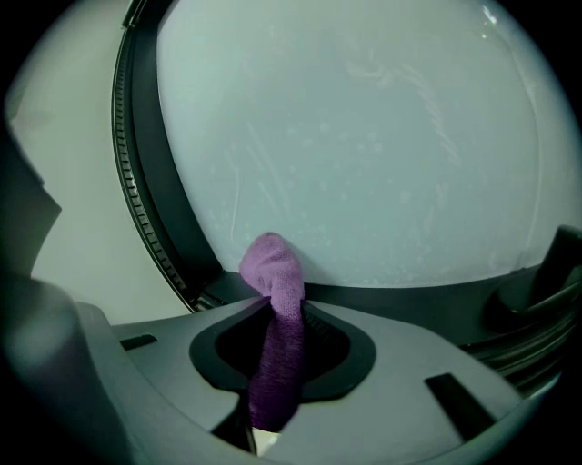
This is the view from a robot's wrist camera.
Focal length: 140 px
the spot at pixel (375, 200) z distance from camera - 8.0 centimetres.
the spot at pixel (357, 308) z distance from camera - 11.9 centimetres.
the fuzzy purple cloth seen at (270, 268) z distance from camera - 11.7 centimetres.
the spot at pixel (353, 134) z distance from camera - 6.8 centimetres.
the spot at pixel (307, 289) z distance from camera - 14.1 centimetres.
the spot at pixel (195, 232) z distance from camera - 20.0 centimetres.
